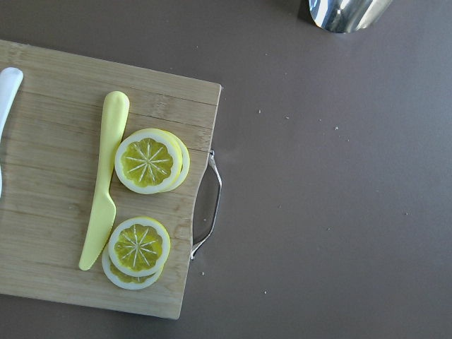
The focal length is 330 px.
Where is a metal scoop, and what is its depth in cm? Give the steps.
Position in the image: (346, 13)
Edges: (310, 16), (380, 16)
Size in pixels = 380 - 310 = 70 px
Real size: about 6.5 cm
Depth = focal length * real size / size in pixels = 330 * 6.5 / 70 = 30.6 cm
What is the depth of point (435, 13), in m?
0.327
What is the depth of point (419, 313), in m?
0.368
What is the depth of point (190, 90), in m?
0.305
